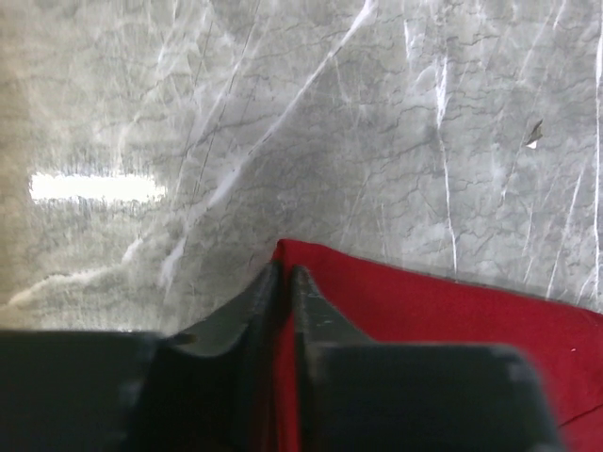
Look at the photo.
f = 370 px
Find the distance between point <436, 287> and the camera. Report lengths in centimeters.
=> 18
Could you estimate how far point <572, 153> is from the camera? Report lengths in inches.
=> 8
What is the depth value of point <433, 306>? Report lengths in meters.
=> 0.18
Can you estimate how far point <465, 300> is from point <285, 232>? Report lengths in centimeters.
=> 10
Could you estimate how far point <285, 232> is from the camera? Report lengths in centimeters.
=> 16
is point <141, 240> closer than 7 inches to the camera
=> yes
